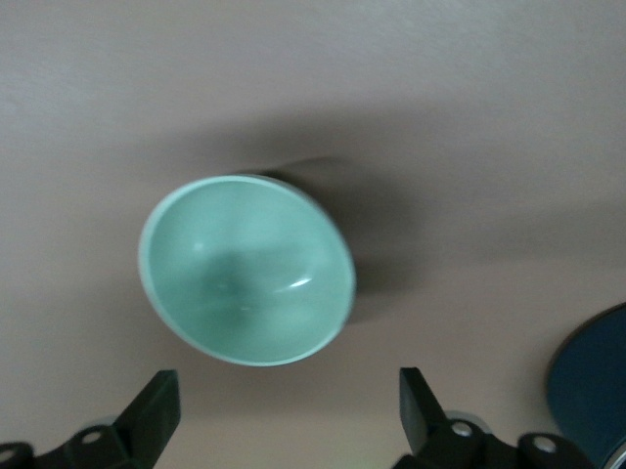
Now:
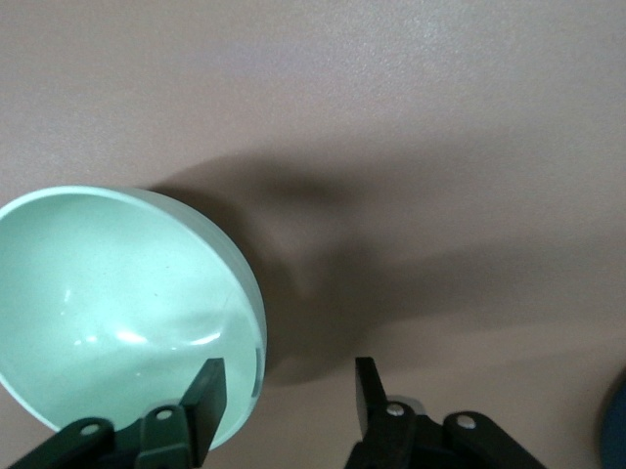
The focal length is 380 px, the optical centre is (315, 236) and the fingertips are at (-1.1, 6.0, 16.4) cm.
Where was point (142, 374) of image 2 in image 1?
[249, 309]
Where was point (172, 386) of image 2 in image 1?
[275, 318]
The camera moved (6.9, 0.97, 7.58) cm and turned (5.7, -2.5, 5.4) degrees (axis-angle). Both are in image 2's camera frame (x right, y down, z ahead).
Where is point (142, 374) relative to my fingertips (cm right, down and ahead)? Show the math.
In image 1: (249, 309)
Lens distortion: small
Corrected for the turn = (249, 309) rotated by (-5.7, 2.5, -5.4) degrees = (274, 354)
Shift in x = 274 − 142 = 132 px
Pixels from centre = 274 − 315 = -41 px
Depth = (focal length × move right − pixels from centre × move ahead) ÷ shift = (380 × 6.9 − (-41) × 7.58) ÷ 132 = (2622 − (-310.78)) ÷ 132 = 2932.78 ÷ 132 = 22.2 cm
Right of the camera ≈ -10.2 cm
Down from the camera ≈ 8.2 cm
Offset = (right, down, depth) − fingertips = (-10.2, 8.2, 22.2) − (-1.1, 6.0, 16.4) = (-9.1, 2.2, 5.8) cm
Between the fingers? no
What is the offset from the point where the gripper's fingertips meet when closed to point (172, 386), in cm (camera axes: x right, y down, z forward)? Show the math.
In image 1: (275, 318)
Lens distortion: small
Corrected for the turn = (275, 318) rotated by (-5.7, 2.5, -5.4) degrees = (301, 361)
Shift in x = 301 − 172 = 129 px
Pixels from centre = 301 − 315 = -14 px
Depth = (focal length × move right − pixels from centre × move ahead) ÷ shift = (380 × 6.9 − (-14) × 7.58) ÷ 129 = (2622 − (-106.12)) ÷ 129 = 2728.12 ÷ 129 = 21.1 cm
Right of the camera = (x − centre x) × depth ÷ focal length = (172 − 315) × 21.1 ÷ 380 = -7.9 cm
Down from the camera = (y − centre y) × depth ÷ focal length = (386 − 236) × 21.1 ÷ 380 = 8.3 cm
Offset = (right, down, depth) − fingertips = (-7.9, 8.3, 21.1) − (-1.1, 6.0, 16.4) = (-6.8, 2.3, 4.7) cm
Between the fingers? no
